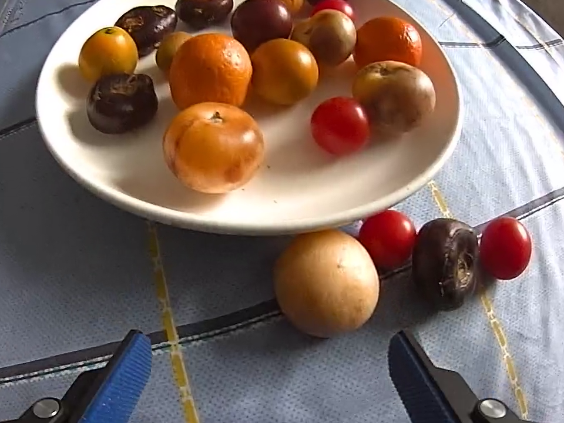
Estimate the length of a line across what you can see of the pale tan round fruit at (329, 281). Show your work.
Physical size ≈ 4.2 cm
Edge pixels: (275, 298), (375, 268)
Size in the image = √((375 − 275)² + (298 − 268)²) = 104 px
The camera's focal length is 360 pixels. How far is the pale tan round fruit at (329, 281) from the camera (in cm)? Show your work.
Distance from the camera = focal length × physical size ÷ size in the image = 360 × 4.2 ÷ 104 = 14.5 cm
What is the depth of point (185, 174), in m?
0.143
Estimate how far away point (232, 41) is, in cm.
16.1
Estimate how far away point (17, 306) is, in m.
0.150
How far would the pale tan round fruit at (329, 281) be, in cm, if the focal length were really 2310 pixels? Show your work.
Distance from the camera = focal length × physical size ÷ size in the image = 2310 × 4.2 ÷ 104 = 93.3 cm
